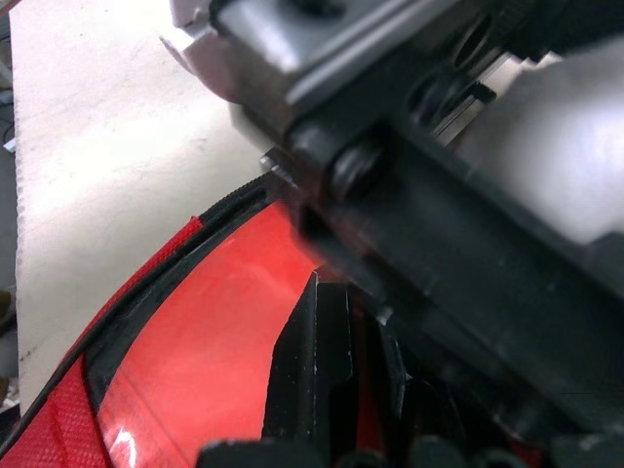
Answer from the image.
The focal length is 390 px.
<question>Give an estimate of the distance between the table tennis paddle @ (204, 361) and the point at (70, 140). Reply in plain English.</question>
<answer>They're about 16.2 centimetres apart.</answer>
<question>Need depth of the table tennis paddle @ (204, 361) from the camera. Reply in plain English.</question>
<answer>Somewhere near 10.0 centimetres.</answer>
<question>How much distance lies between the point at (366, 82) and the point at (46, 146), point to point? Reply in plain English.</question>
<answer>Just about 21.0 centimetres.</answer>
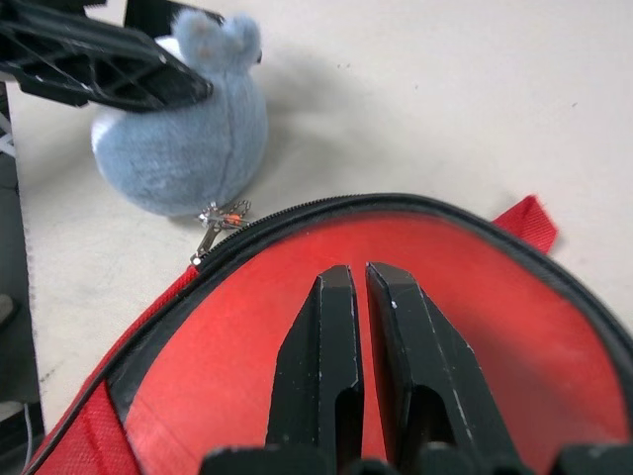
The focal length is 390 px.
<question>Give an estimate of the distance between the point at (107, 145) and the metal clasp @ (219, 217). Reply in plain English.</question>
<answer>They're about 5.8 centimetres apart.</answer>
<question>Need depth of the metal clasp @ (219, 217) from the camera. Reply in plain English.</question>
<answer>Somewhere near 19.2 centimetres.</answer>
<question>How much distance lies between the point at (382, 70) and the point at (565, 335), point to point? Reply in plain English.</question>
<answer>Just about 19.6 centimetres.</answer>
